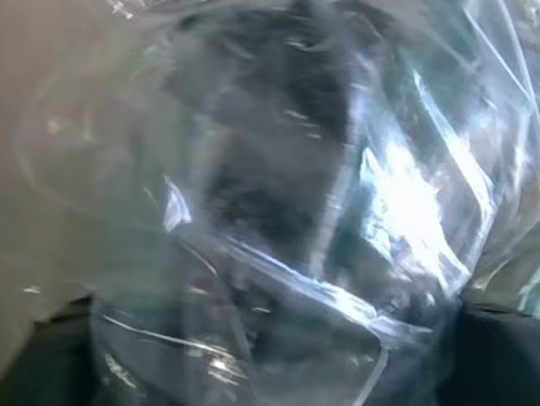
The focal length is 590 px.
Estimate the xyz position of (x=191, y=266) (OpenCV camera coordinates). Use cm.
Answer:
(-1.0, 0.8, 7.5)

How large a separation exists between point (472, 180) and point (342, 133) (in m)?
0.024

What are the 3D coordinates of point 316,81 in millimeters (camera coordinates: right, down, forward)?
(6, -17, 83)

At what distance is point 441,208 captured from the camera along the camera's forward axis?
8.7 cm

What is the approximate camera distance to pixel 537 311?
0.316ft

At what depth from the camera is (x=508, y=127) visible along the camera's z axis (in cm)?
9.8

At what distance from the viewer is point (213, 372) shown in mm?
71

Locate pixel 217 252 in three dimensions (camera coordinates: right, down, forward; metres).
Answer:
(-0.007, 0.006, 0.074)

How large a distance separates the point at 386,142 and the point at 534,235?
0.036 m

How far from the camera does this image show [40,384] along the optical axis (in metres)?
0.062

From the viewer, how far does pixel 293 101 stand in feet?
0.268

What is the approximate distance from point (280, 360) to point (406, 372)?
0.061 ft

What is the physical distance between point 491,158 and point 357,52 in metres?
0.027

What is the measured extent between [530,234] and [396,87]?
0.118 ft

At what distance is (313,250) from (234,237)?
0.010 m

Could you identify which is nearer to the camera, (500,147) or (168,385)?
(168,385)

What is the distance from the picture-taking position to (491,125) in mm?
96

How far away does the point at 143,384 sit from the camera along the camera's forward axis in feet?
0.231

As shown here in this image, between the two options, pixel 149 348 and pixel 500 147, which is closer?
pixel 149 348

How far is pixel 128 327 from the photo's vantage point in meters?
0.072
